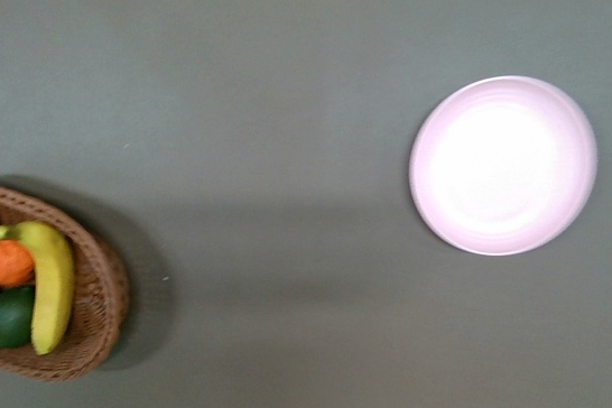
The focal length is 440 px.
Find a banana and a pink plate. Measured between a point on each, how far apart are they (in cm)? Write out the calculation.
Banana: at (49, 250), depth ≈ 53.5 cm
Pink plate: at (503, 160), depth ≈ 49.2 cm
Gap in the image plane ≈ 55.8 cm
Depth gap = 53.5 − 49.2 = 4.3 cm
Total distance = √(gap in the image plane² + depth gap²) = √(55.8² + 4.3²) = 56.0 cm
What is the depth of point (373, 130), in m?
0.51
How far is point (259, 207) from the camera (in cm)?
54.8
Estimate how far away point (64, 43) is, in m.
0.52
